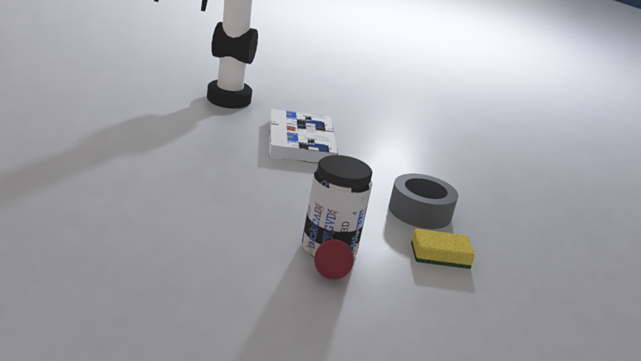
the spot at pixel (317, 196) distance from viewpoint: 962 mm
the sponge at (442, 248) distance from viewpoint: 1033 mm
the jar at (338, 203) distance from viewpoint: 948 mm
the ball at (333, 259) distance from viewpoint: 927 mm
the spot at pixel (418, 233) distance from viewpoint: 1062 mm
the spot at pixel (342, 188) distance from viewpoint: 941 mm
3D distance between the sponge at (442, 248) and the jar at (338, 203): 198 mm
camera distance the spot at pixel (217, 104) minus the spot at pixel (347, 266): 544 mm
